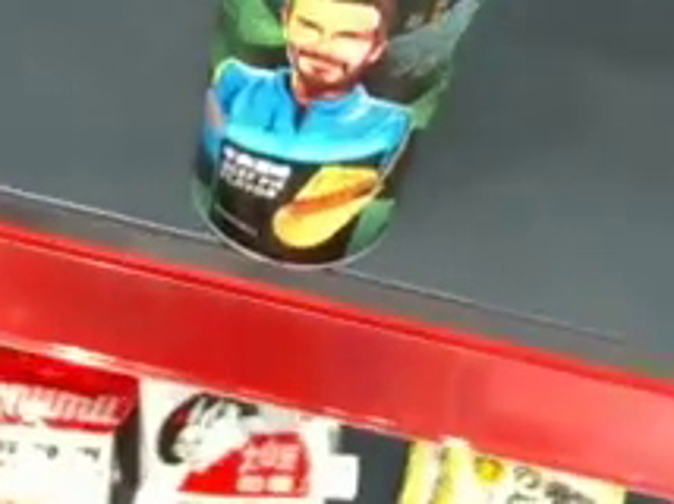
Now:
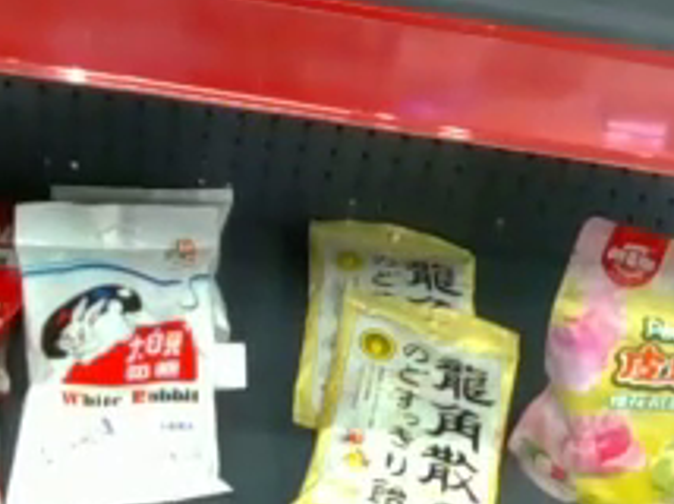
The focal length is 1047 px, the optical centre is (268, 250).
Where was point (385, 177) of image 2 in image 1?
hidden
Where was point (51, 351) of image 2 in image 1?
[167, 455]
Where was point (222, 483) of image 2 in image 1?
out of view
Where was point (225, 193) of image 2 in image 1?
hidden
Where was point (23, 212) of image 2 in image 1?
hidden
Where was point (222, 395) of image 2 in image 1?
out of view
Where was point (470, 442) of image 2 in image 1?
out of view
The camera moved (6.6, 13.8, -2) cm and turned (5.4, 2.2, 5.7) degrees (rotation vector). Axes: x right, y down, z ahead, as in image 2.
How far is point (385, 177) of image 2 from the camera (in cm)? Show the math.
Same point in image 1: hidden, so can't triangulate
Estimated depth ≈ 81.2 cm
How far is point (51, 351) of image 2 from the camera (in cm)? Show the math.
Same point in image 1: (167, 455)
Lens distortion: small
Corrected for the turn = (167, 455) rotated by (-5.4, -2.2, -5.7) degrees = (150, 572)
Parallax in y = 572 − 351 = 221 px
Pixels from centre = 572 − 250 = 322 px
Depth = (focal length × move down − pixels from centre × move ahead) / parallax = (1047 × 13.8 − 322 × (-2)) / 221 = (14448.6 − (-644)) / 221 = 15092.6 / 221 = 68.3 cm
